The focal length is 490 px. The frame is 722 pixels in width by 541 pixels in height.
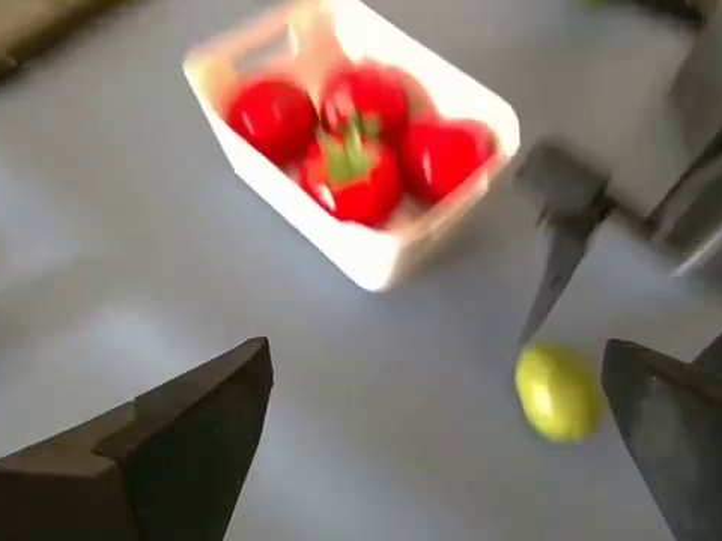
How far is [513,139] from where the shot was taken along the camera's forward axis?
307mm

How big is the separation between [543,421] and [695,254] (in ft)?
0.453

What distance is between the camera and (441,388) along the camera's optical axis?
12.09 inches

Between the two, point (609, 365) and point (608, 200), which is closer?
point (609, 365)

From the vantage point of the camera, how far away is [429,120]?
0.334 metres

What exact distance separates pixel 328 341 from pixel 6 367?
0.195m

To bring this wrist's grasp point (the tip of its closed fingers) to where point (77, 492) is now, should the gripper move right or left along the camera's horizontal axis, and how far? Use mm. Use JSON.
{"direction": "left", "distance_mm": 48}

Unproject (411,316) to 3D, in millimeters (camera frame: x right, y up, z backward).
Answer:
(35, -31, -330)

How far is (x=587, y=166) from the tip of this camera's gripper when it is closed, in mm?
149

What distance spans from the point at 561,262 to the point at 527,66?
0.302 m

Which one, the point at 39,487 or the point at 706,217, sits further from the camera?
the point at 706,217

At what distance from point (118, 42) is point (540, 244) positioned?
16.00 inches

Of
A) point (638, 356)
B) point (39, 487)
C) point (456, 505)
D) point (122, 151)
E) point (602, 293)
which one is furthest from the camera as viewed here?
point (122, 151)

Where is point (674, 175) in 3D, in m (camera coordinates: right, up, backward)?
(0.274, 0.083, -0.405)

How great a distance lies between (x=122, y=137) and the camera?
39.7 cm

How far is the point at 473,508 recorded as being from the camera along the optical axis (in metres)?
0.274

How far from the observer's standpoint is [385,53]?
36.2 centimetres

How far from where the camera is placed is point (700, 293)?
0.344 metres

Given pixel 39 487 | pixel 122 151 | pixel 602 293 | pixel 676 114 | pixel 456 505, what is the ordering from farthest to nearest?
pixel 676 114, pixel 122 151, pixel 602 293, pixel 456 505, pixel 39 487

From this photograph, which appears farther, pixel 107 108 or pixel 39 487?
pixel 107 108

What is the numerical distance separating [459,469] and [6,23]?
52.5cm

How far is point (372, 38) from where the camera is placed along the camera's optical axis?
0.363 meters

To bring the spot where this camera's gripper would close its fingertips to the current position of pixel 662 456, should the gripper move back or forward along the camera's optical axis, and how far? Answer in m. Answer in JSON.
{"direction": "back", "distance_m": 0.027}

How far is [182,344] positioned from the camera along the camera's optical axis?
317 millimetres

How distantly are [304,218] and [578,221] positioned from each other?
0.176 metres

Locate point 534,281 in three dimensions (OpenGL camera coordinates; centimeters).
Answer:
(12.6, -0.8, -34.6)

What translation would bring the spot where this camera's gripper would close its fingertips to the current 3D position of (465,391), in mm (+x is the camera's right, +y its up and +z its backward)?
(49, -57, -198)
